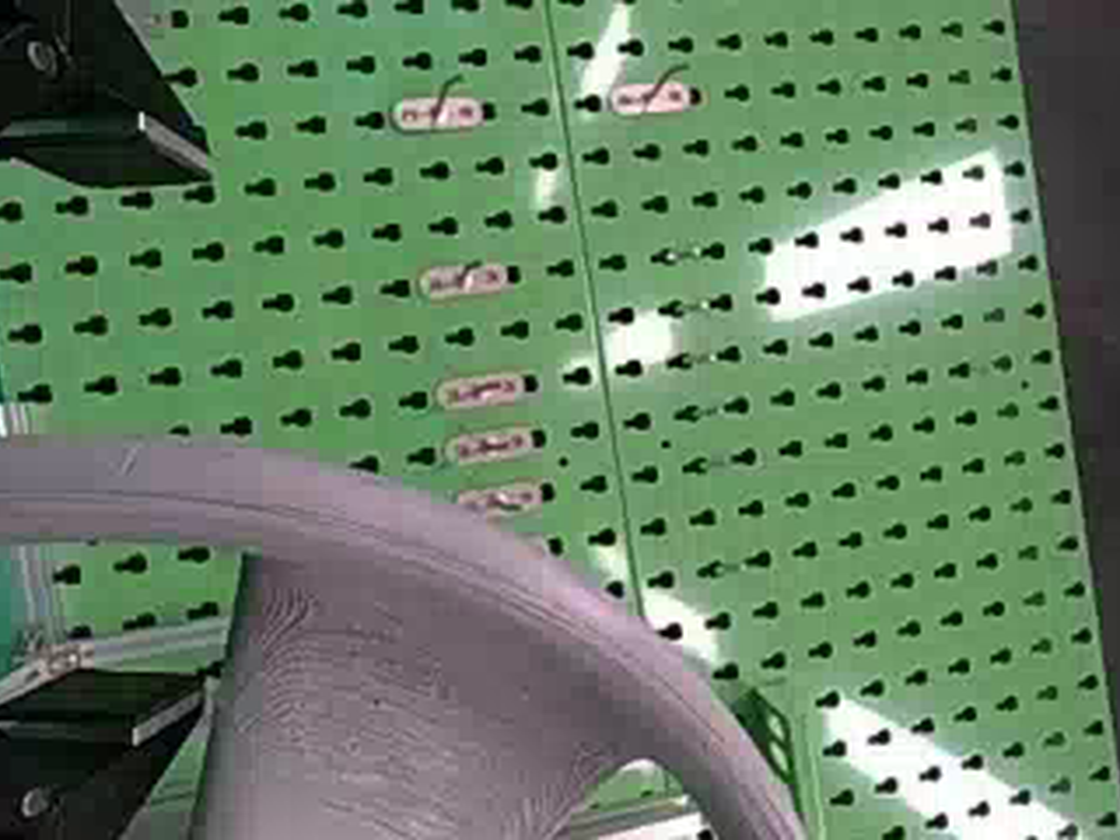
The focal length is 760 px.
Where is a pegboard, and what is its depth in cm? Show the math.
Location: (764, 330)
Endpoints: (33, 420), (1065, 420)
Span in the image = 1065 - 33 = 1032 px
Real span ~ 98.1 cm
Distance = focal length * real span / span in the image = 760 * 98.1 / 1032 = 72.2 cm
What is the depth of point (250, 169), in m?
0.64
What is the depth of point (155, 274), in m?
0.63
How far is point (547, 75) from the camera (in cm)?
69.2
